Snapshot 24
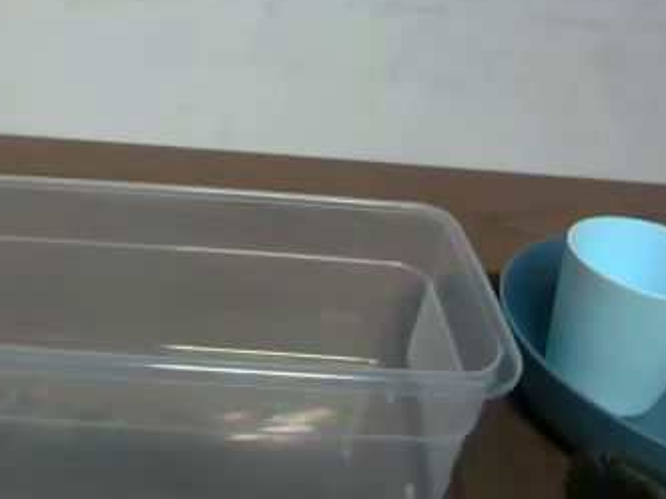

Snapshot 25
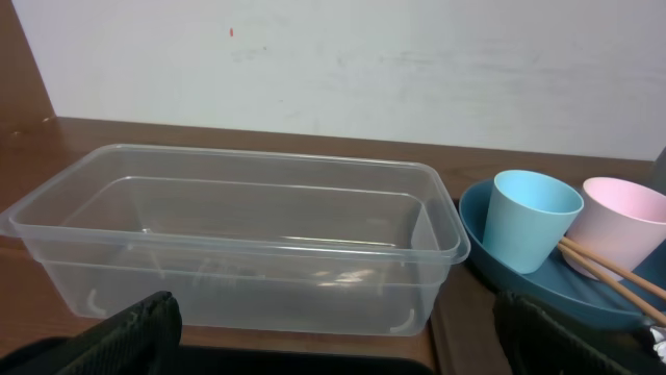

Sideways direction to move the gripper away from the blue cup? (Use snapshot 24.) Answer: left
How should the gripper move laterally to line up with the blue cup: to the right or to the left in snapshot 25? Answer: right
